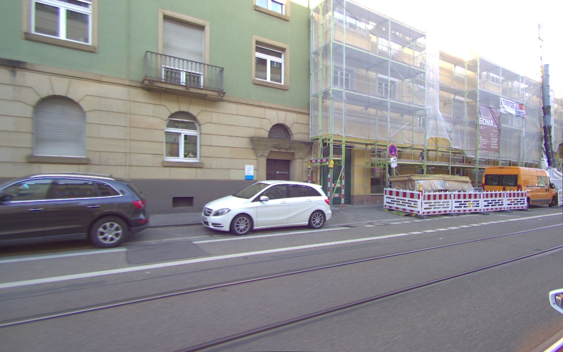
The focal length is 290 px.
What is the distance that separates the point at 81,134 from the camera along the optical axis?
32.5 ft

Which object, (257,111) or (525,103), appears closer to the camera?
(257,111)

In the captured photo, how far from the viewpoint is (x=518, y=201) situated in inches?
647

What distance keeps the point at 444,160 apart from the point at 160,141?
15.9 m

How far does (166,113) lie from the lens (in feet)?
36.3

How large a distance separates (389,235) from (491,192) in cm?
1091

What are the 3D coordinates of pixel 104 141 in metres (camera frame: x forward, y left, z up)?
(10.02, 6.22, 1.22)

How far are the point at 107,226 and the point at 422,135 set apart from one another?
619 inches

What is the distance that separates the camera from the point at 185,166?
37.4ft

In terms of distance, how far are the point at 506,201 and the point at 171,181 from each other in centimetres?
1814

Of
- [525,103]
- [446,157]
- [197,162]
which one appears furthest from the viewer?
[525,103]

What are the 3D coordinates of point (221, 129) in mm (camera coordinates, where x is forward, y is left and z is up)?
(12141, 2605, 1977)

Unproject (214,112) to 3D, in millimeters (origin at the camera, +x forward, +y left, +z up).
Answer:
(11968, 2867, 2625)

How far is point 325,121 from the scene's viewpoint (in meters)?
15.0

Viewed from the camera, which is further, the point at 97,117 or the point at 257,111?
the point at 257,111

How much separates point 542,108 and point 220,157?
2727cm

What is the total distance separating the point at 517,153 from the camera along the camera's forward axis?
22.4 meters

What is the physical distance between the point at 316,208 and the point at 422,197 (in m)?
6.08

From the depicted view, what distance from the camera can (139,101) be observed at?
10506 mm

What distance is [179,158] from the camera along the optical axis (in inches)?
441

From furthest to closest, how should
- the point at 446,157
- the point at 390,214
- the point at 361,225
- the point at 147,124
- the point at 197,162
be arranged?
the point at 446,157 → the point at 390,214 → the point at 197,162 → the point at 147,124 → the point at 361,225

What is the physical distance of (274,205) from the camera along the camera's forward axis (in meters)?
8.90

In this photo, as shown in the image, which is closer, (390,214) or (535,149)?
(390,214)
